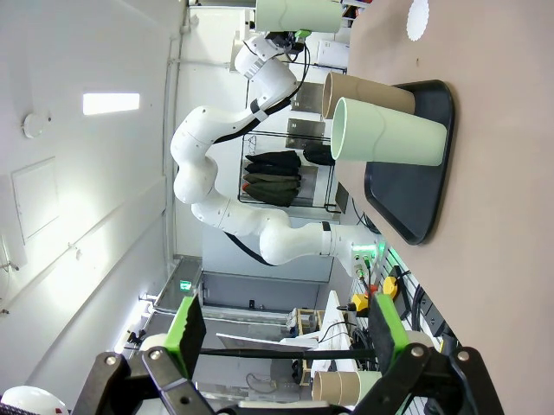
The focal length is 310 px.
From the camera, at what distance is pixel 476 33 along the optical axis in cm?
30.2

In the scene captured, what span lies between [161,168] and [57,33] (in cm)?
282.5

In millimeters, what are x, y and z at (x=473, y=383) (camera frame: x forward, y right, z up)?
(75, 61, -53)

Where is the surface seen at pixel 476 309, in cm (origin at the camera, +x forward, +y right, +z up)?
(30.5, 23.0, -10.8)

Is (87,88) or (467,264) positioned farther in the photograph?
(87,88)

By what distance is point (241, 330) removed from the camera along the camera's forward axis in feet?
11.463

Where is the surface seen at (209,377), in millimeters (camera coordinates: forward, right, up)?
(3028, -744, -1741)

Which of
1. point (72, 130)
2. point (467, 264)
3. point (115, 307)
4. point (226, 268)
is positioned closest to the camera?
point (467, 264)

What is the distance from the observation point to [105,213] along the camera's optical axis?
2760mm

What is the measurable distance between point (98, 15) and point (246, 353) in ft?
9.607

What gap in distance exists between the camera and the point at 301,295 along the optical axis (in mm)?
4988

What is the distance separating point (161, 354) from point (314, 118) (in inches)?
174.06

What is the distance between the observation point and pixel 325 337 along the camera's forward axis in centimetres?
117.1

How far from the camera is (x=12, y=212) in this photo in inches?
56.55

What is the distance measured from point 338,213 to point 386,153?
4108mm

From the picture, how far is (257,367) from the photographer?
319.0 centimetres

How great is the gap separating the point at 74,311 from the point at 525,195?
2880 mm

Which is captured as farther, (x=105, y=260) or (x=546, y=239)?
(x=105, y=260)

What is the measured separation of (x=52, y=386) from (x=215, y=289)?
330.4 cm

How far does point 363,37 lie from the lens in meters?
0.835

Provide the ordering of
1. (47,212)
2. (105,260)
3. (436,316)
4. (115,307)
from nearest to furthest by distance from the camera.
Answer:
(436,316) < (47,212) < (105,260) < (115,307)

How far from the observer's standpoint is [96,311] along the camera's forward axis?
2660 mm

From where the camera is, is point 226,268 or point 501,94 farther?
point 226,268
